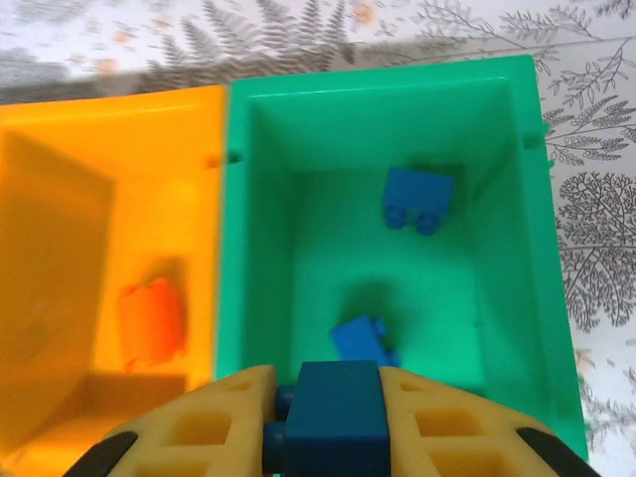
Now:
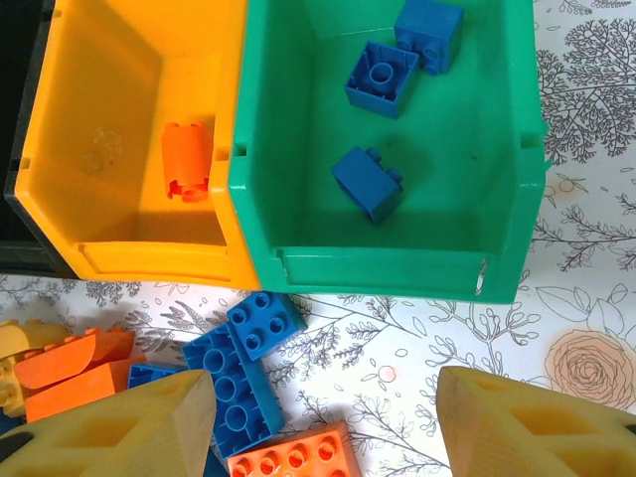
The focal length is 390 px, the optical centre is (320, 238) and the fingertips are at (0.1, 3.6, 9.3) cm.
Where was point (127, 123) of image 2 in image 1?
[72, 277]
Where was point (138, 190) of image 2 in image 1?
[89, 346]
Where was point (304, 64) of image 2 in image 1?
[285, 219]
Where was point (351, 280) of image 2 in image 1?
out of view
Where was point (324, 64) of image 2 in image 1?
[305, 205]
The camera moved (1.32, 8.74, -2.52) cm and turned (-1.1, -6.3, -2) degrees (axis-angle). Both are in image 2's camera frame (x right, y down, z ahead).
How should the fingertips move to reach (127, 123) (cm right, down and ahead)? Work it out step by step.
Match in image 1: (72, 277)
Lens distortion: small
Without the rotation = (72, 277) rotated by (1.1, 6.3, 2) degrees = (128, 260)
Shift in y = 260 - 123 = 137 px
Pixels from centre = 260 - 238 = 22 px
Depth = (focal length * move down - pixels from centre * move ahead) / shift = (390 * 8.74 - 22 * (-2.52)) / 137 = (3408.6 - (-55.44)) / 137 = 3464.04 / 137 = 25.3 cm
Right of the camera: about -12.7 cm
Down from the camera: about -7.5 cm
Offset = (right, down, depth) - fingertips = (-12.7, -7.5, 25.3) - (0.1, 3.6, 9.3) = (-12.8, -11.1, 16.0) cm
Would closing now pinch that exact spot? no
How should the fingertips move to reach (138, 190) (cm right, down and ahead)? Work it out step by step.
Match in image 1: (89, 346)
Lens distortion: small
Without the rotation = (89, 346) rotated by (1.1, 6.3, 2) degrees = (141, 325)
Shift in y = 325 - 190 = 135 px
Pixels from centre = 325 - 238 = 87 px
Depth = (focal length * move down - pixels from centre * move ahead) / shift = (390 * 8.74 - 87 * (-2.52)) / 135 = (3408.6 - (-219.24)) / 135 = 3627.84 / 135 = 26.9 cm
Right of the camera = (x - centre x) * depth / focal length = (138 - 320) * 26.9 / 390 = -12.6 cm
Down from the camera = (y - centre y) * depth / focal length = (190 - 238) * 26.9 / 390 = -3.3 cm
Offset = (right, down, depth) - fingertips = (-12.6, -3.3, 26.9) - (0.1, 3.6, 9.3) = (-12.7, -6.9, 17.6) cm
Would closing now pinch that exact spot? no
